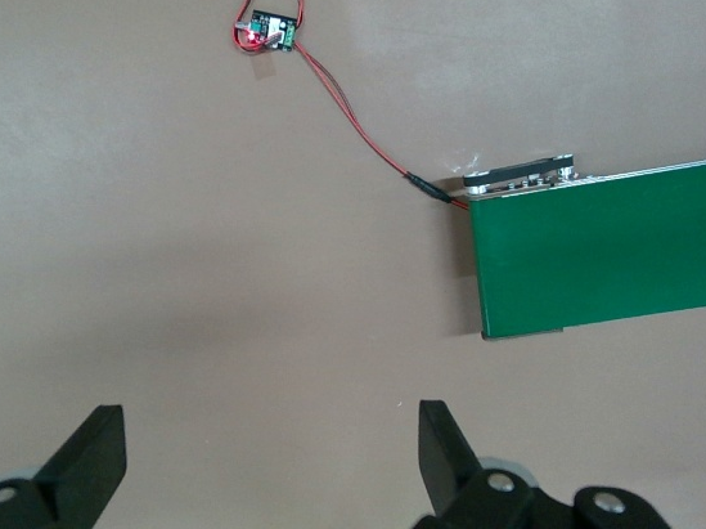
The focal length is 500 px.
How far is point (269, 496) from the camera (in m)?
0.646
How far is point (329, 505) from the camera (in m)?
0.646
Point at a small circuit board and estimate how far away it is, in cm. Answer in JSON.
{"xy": [266, 23], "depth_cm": 53.1}
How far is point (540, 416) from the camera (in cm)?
61.3
